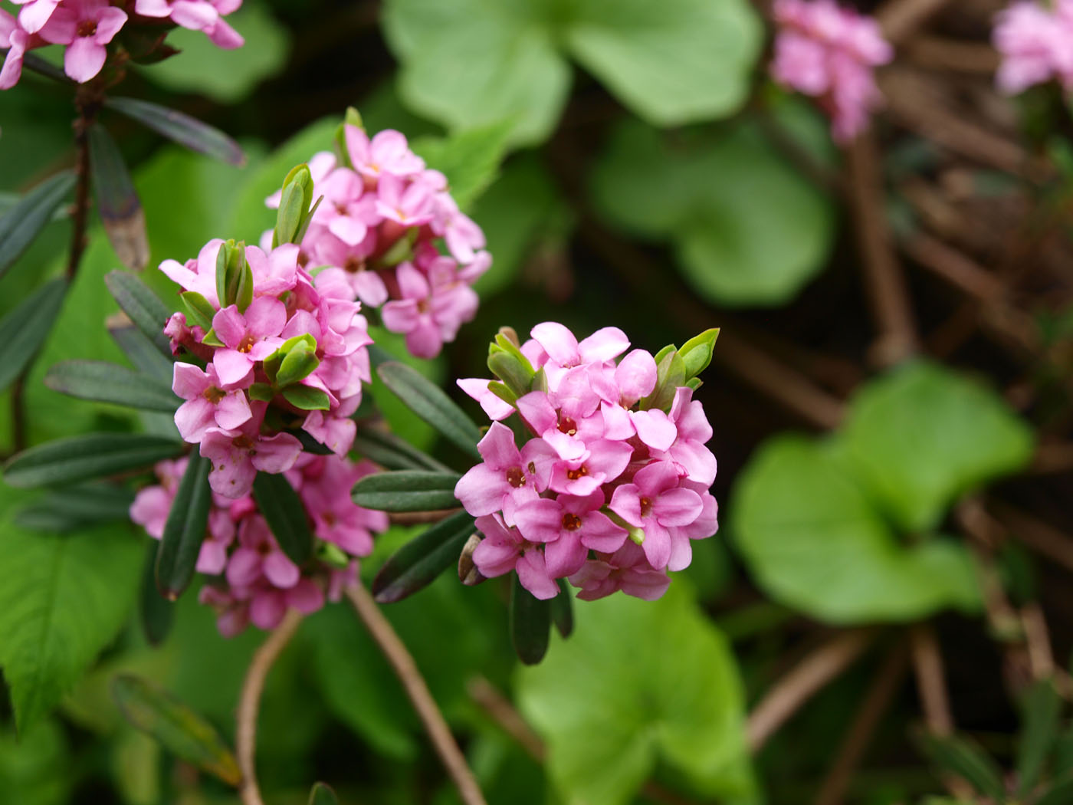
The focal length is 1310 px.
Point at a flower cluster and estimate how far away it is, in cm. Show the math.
Position in the image: (590, 464)
Opposite edges: (579, 597), (603, 329)
Size in the image = sqrt((603 - 579)**2 + (597 - 329)**2) = 269 px
Physical size ~ 3.4 cm
Depth = focal length * physical size / size in the image = 1310 * 3.4 / 269 = 16.6 cm
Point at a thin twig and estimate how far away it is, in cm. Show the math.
Position in the image: (804, 684)
Opposite edges: (746, 737), (866, 629)
Size in the image = sqrt((866 - 746)**2 + (737 - 629)**2) = 161 px
Physical size ~ 3.7 cm
Depth = focal length * physical size / size in the image = 1310 * 3.7 / 161 = 30.1 cm
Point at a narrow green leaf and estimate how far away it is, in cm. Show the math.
Position in the image: (185, 529)
Opposite edges: (168, 599), (201, 456)
Size in the image = sqrt((201 - 168)**2 + (599 - 456)**2) = 147 px
Physical size ~ 2.0 cm
Depth = focal length * physical size / size in the image = 1310 * 2.0 / 147 = 17.8 cm
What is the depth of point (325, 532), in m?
0.186
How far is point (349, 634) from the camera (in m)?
0.243
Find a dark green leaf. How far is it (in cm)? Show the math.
Position in the image: (117, 200)
Opposite edges: (94, 123), (139, 270)
Size in the image = sqrt((139 - 94)**2 + (270 - 123)**2) = 154 px
Physical size ~ 2.2 cm
Depth = focal length * physical size / size in the image = 1310 * 2.2 / 154 = 18.7 cm
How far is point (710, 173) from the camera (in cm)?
36.2
